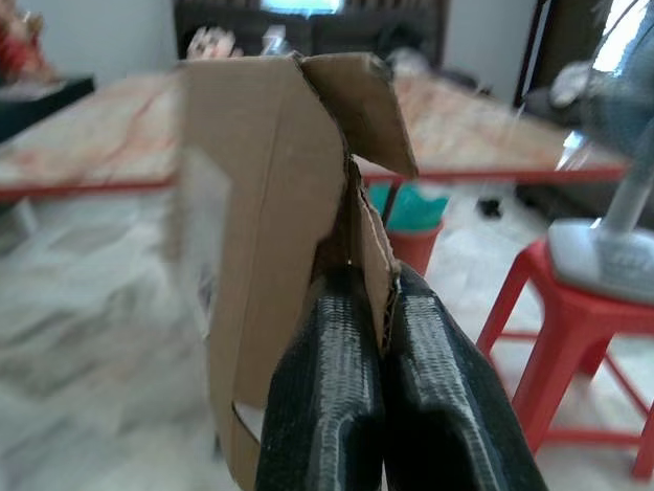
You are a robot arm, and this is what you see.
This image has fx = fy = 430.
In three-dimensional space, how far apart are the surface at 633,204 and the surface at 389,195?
Approx. 496 mm.
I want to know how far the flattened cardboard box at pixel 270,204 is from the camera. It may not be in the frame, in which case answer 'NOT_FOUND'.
Approx. 112 mm.
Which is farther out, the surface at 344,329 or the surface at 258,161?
The surface at 258,161.
